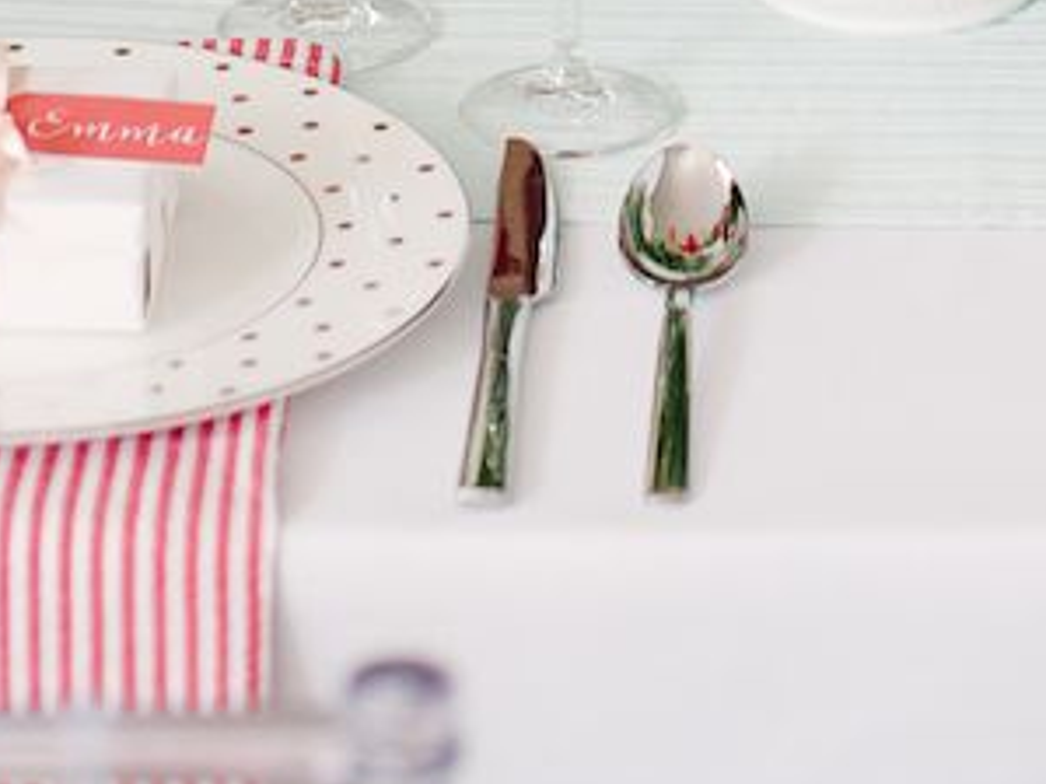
**Question:** How far off is the table knife located at (509, 316) from whoever took this picture?
A. 1.72 m
B. 1.20 m
**Answer:** A

